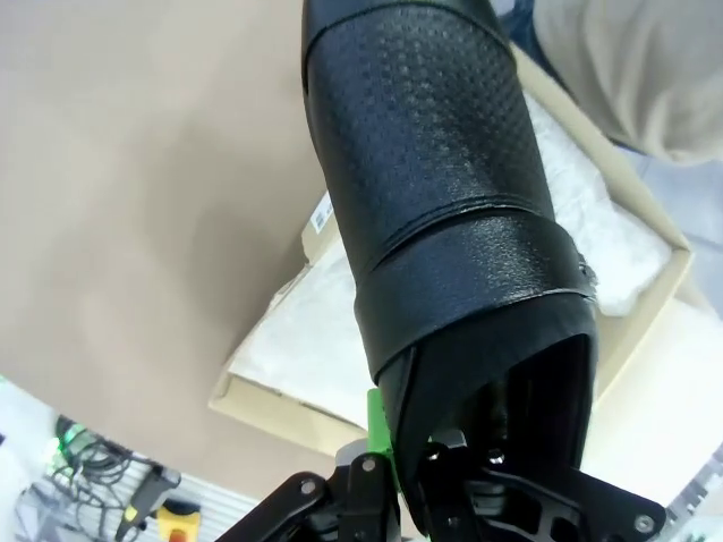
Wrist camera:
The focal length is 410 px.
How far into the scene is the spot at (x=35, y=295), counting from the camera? 35.6cm
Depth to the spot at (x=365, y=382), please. 36.6cm
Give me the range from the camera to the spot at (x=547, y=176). 31.1cm
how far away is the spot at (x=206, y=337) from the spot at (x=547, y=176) 36.0cm
